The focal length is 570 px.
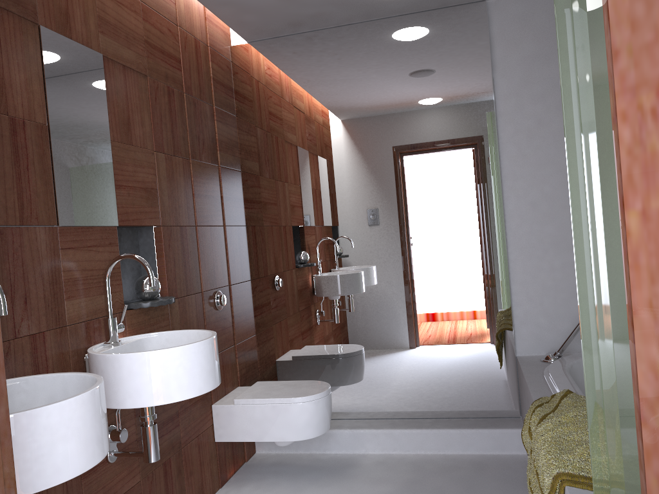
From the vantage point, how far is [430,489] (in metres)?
2.55

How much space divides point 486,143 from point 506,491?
1.68 meters

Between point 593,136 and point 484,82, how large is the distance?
198cm

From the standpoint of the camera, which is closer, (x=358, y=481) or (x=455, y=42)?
(x=358, y=481)

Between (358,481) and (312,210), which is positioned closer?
(358,481)

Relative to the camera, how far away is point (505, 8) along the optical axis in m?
2.96

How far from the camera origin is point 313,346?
10.7 ft

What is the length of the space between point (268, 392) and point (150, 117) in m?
1.38

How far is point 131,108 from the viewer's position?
2.28 meters

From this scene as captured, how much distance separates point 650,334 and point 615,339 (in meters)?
0.79

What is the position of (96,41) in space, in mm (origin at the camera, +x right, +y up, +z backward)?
(-849, 750, -2083)

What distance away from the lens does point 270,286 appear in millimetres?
3299

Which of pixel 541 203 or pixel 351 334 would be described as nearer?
pixel 541 203

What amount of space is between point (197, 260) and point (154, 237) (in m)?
0.33

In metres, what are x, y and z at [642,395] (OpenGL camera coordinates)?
(0.22, -0.10, -0.40)

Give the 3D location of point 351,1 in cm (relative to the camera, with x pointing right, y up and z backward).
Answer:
(11, 122, -284)

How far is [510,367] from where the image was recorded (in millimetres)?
3000

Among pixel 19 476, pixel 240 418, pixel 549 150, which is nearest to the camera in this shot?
pixel 19 476

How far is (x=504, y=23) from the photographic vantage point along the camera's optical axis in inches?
117

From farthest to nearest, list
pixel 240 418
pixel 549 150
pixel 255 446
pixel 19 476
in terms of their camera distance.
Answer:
1. pixel 255 446
2. pixel 549 150
3. pixel 240 418
4. pixel 19 476

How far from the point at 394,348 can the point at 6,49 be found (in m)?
2.27

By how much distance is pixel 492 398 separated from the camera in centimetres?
303

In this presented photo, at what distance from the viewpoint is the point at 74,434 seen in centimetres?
121
